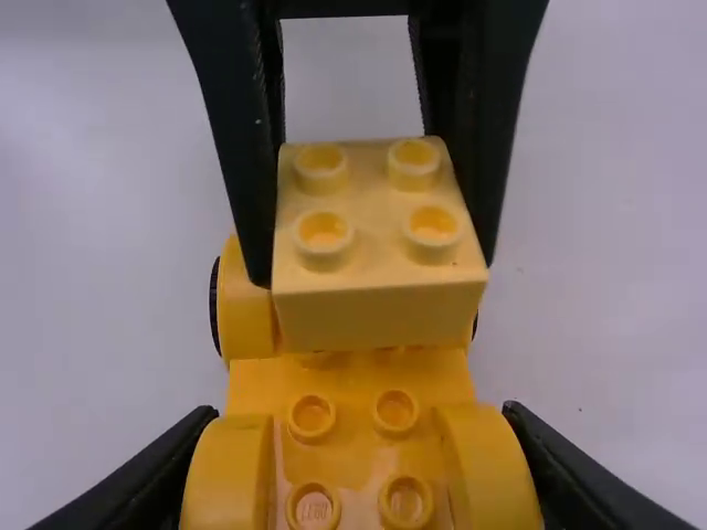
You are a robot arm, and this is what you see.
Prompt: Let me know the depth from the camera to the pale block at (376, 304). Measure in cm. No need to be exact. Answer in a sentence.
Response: The z-distance from the camera to the pale block at (376, 304) is 7 cm.

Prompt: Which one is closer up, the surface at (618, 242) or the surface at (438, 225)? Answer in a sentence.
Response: Measured from the camera, the closer of the surface at (618, 242) and the surface at (438, 225) is the surface at (438, 225).

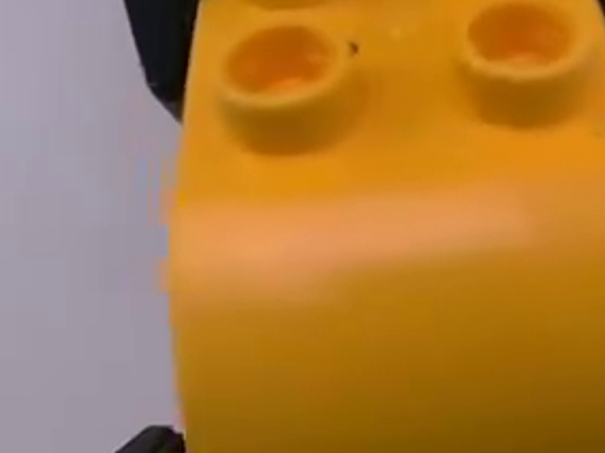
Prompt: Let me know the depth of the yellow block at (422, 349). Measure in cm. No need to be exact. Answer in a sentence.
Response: The z-distance from the camera to the yellow block at (422, 349) is 5 cm.

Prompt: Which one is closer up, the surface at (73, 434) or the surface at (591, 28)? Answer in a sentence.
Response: Measured from the camera, the closer of the surface at (73, 434) and the surface at (591, 28) is the surface at (591, 28).

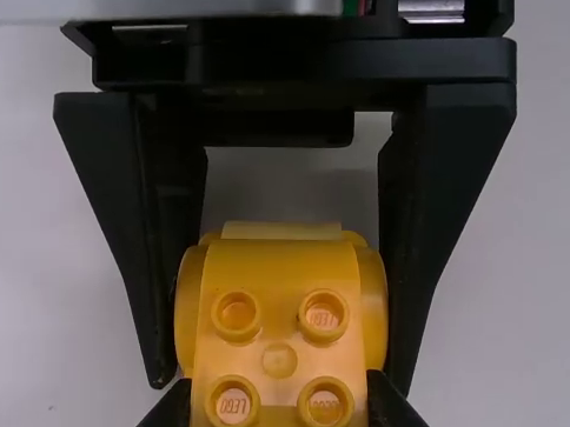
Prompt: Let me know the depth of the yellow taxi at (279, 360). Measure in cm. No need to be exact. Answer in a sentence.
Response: The z-distance from the camera to the yellow taxi at (279, 360) is 8 cm.

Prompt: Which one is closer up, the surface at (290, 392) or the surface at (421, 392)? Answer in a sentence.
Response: Measured from the camera, the closer of the surface at (290, 392) and the surface at (421, 392) is the surface at (290, 392).

